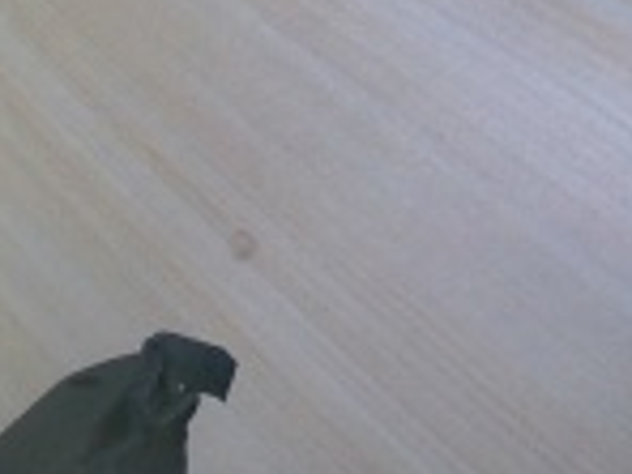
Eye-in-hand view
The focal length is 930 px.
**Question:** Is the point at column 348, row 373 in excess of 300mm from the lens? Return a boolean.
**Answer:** false

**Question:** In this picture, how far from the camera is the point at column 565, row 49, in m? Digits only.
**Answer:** 0.172

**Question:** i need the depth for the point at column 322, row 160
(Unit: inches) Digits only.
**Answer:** 7.3

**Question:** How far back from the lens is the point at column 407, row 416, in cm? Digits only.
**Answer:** 16.3

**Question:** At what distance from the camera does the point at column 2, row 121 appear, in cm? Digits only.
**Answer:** 22.3

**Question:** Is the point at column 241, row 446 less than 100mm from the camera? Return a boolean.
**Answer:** false

